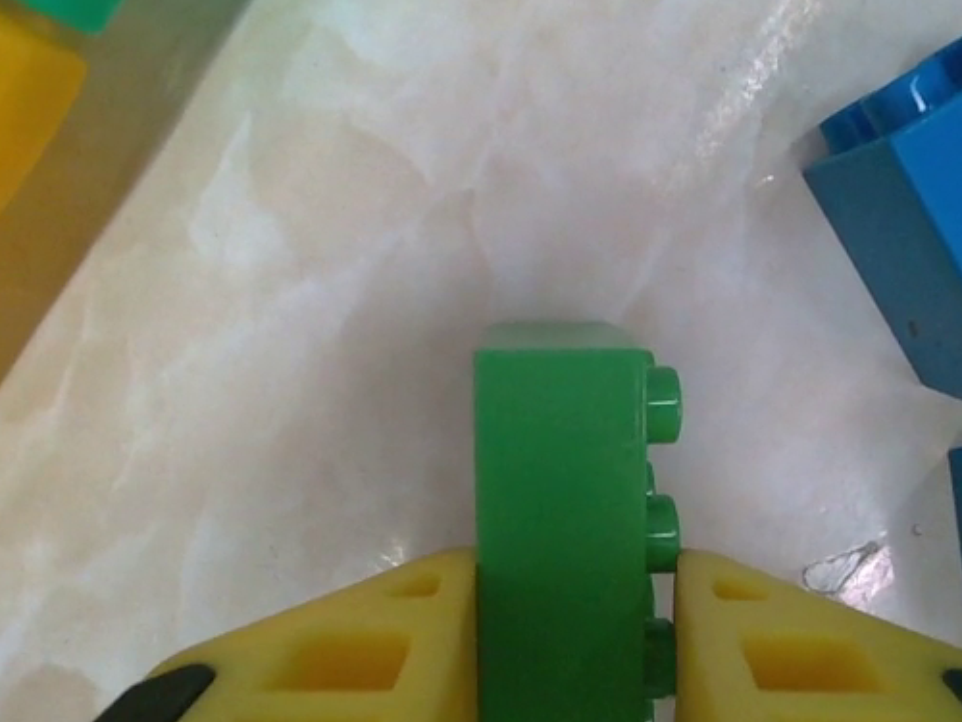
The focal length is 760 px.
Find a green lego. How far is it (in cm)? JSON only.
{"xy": [560, 501], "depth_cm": 8.5}
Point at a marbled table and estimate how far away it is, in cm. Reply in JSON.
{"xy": [449, 133], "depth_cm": 11.3}
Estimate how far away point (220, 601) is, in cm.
11.8
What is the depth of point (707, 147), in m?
0.11
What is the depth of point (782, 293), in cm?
11.4
